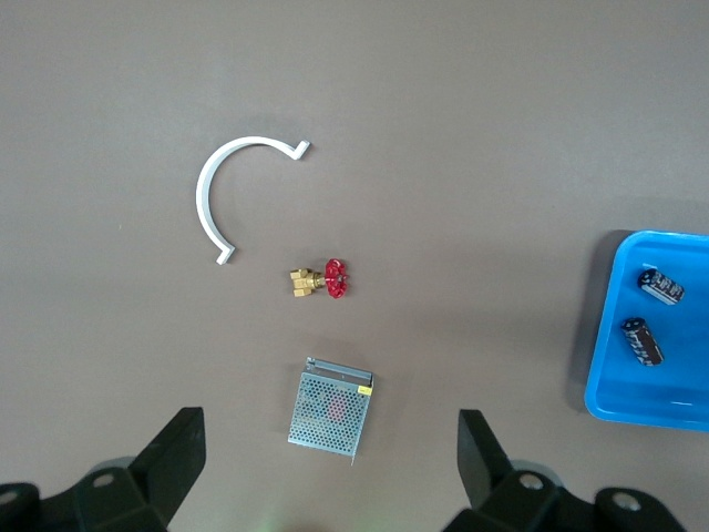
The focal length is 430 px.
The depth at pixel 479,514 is 86 mm.
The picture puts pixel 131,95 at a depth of 558 mm.
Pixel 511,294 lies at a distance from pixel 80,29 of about 661 mm.
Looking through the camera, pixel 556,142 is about 547 mm away.
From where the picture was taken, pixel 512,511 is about 93 mm away.
